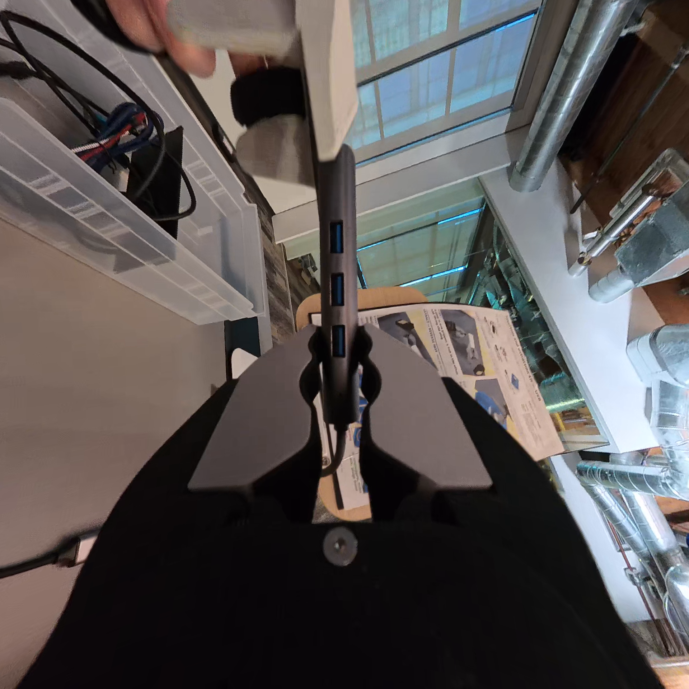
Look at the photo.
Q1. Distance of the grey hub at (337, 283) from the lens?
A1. 0.11m.

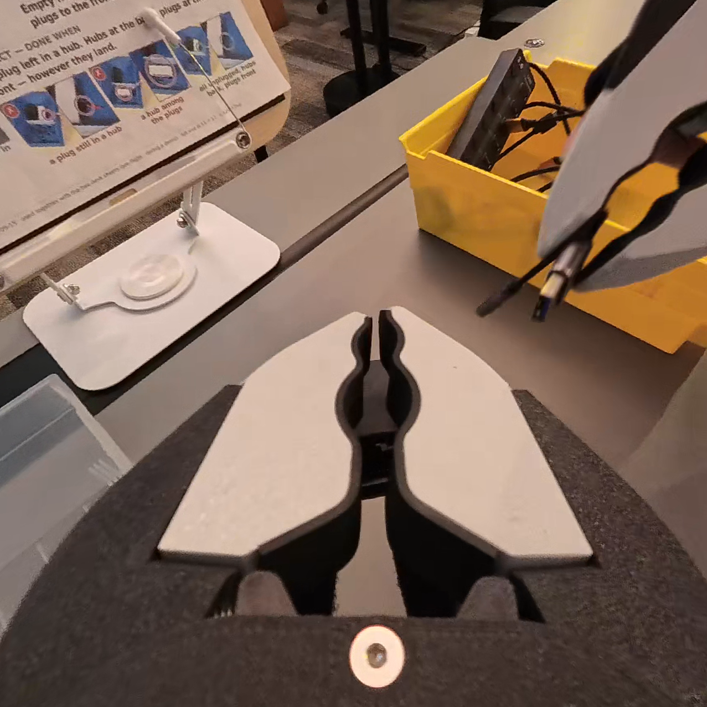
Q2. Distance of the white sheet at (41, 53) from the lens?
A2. 0.28m.

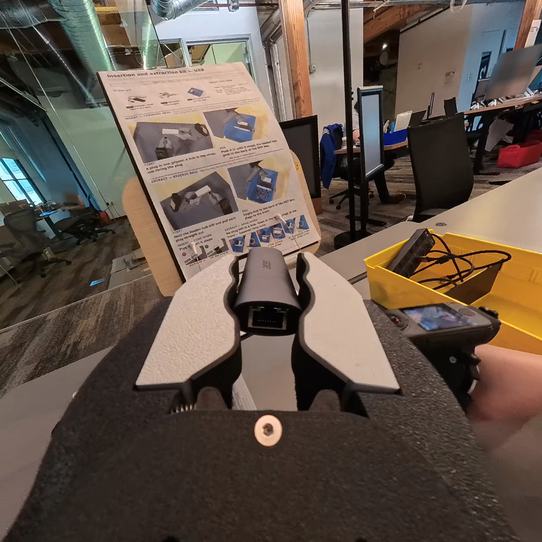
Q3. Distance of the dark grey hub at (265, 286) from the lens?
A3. 0.10m.

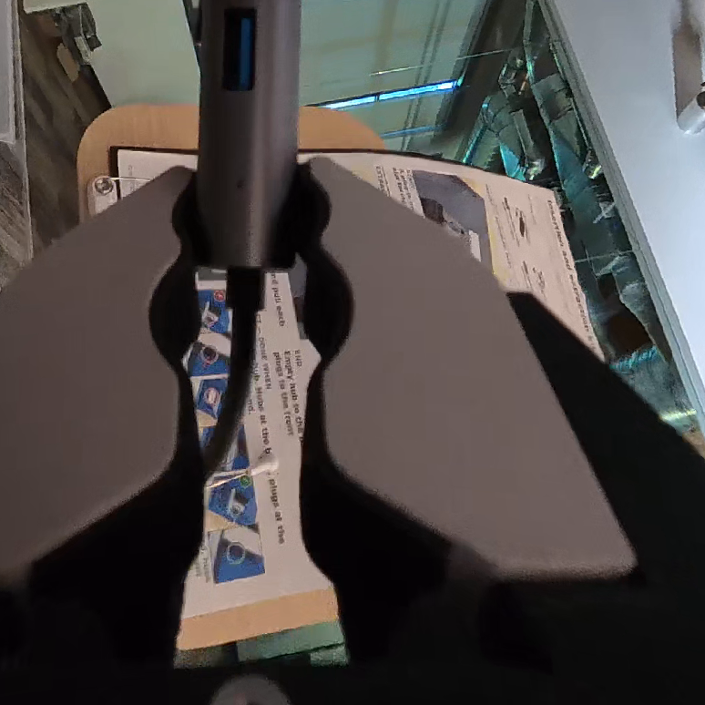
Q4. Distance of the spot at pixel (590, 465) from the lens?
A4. 0.08m.

